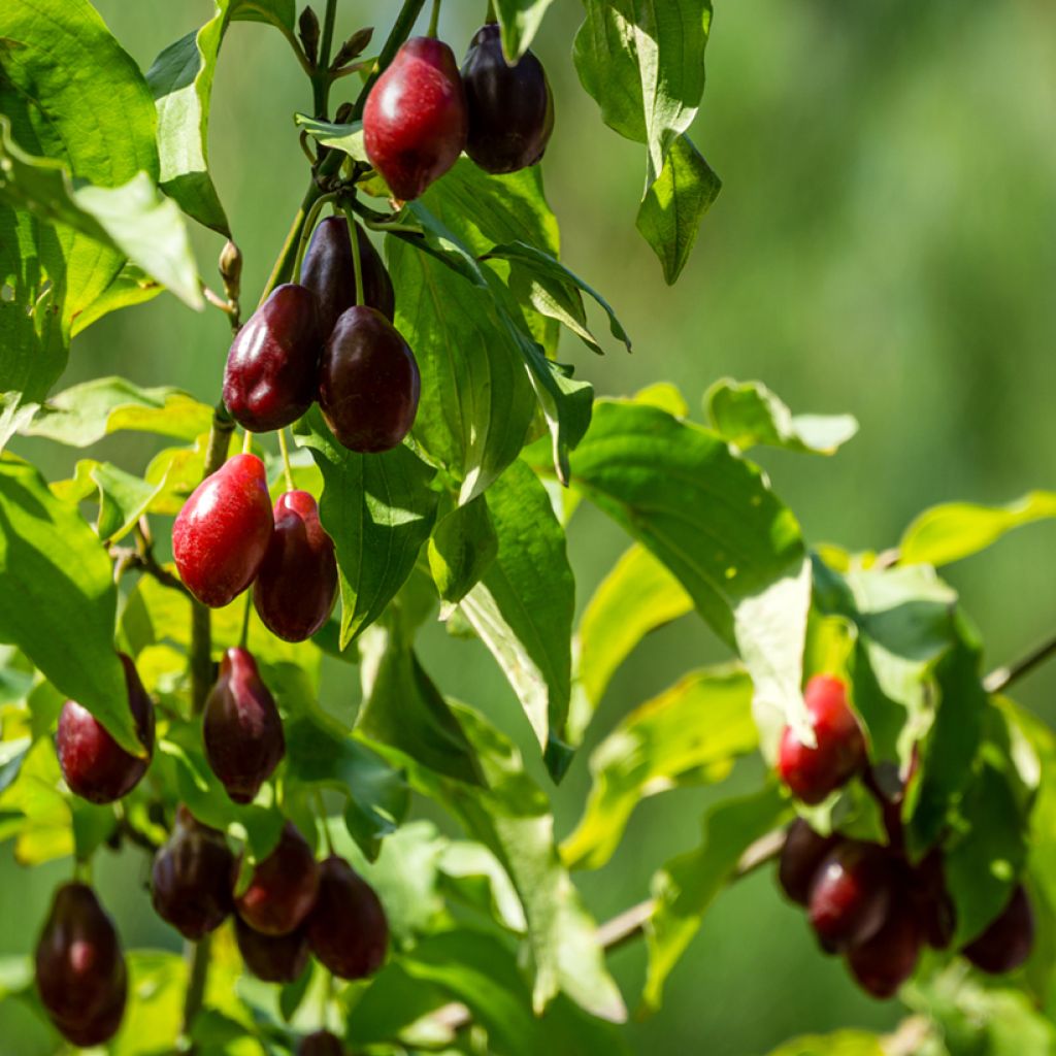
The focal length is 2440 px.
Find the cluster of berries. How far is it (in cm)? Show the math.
Location: (873, 875)
Opposite edges: (788, 729), (994, 972)
Size in the image = √((994 − 788)² + (972 − 729)²) = 319 px
Physical size ≈ 5.1 cm
Distance from the camera = focal length × physical size / size in the image = 2440 × 5.1 / 319 = 39.0 cm
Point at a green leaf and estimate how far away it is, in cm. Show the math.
Location: (707, 536)
Opposite edges: (606, 400), (802, 720)
Size in the image = √((802 − 606)² + (720 − 400)²) = 375 px
Physical size ≈ 5.4 cm
Distance from the camera = focal length × physical size / size in the image = 2440 × 5.4 / 375 = 35.1 cm
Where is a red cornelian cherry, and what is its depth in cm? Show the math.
Location: (416, 118)
Opposite edges: (401, 200), (431, 37)
Size in the image = √((431 − 401)² + (200 − 37)²) = 166 px
Physical size ≈ 1.8 cm
Distance from the camera = focal length × physical size / size in the image = 2440 × 1.8 / 166 = 26.5 cm
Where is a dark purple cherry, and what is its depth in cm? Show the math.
Location: (80, 967)
Opposite edges: (72, 883), (89, 1044)
Size in the image = √((89 − 72)² + (1044 − 883)²) = 162 px
Physical size ≈ 2.3 cm
Distance from the camera = focal length × physical size / size in the image = 2440 × 2.3 / 162 = 34.6 cm
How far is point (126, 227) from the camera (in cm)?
23.0
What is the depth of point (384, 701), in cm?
32.2
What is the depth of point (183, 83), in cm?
27.9
